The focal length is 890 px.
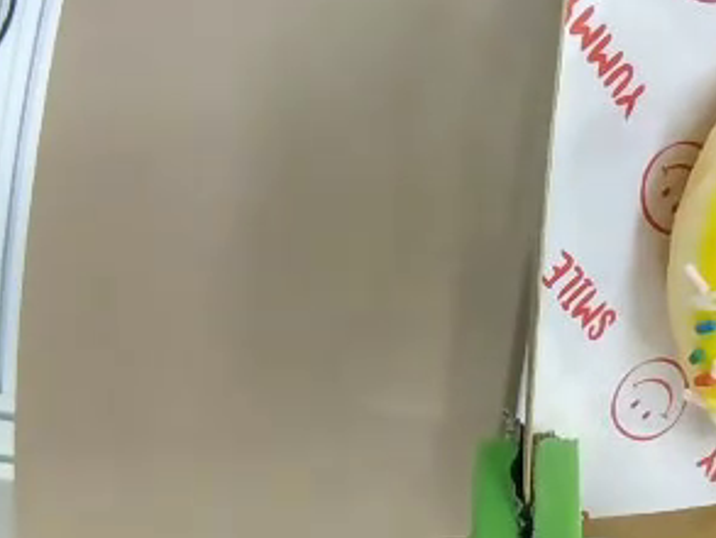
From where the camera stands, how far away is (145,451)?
0.436 m

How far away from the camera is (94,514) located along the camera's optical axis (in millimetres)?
435

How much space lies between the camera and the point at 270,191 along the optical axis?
431mm

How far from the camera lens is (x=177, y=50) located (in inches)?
16.33

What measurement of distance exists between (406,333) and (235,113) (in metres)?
0.140

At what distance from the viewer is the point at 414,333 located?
0.453m

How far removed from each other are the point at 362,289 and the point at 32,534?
8.53 inches

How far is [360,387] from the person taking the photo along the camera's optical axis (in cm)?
45.2

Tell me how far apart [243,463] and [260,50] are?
0.206 metres

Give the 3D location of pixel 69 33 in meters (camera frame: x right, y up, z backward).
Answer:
(-0.142, 0.111, -0.404)

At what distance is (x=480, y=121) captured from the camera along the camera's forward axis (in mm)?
445

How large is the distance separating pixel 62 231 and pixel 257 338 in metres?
0.110

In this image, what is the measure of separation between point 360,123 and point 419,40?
0.052 m

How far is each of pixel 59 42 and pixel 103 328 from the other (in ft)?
0.457

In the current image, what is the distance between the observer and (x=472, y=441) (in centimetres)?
46.5

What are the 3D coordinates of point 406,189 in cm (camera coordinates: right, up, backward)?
(2.4, 4.0, -44.3)

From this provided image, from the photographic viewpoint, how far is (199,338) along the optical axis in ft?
1.424

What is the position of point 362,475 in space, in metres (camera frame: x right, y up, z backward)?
(0.001, -0.108, -0.458)
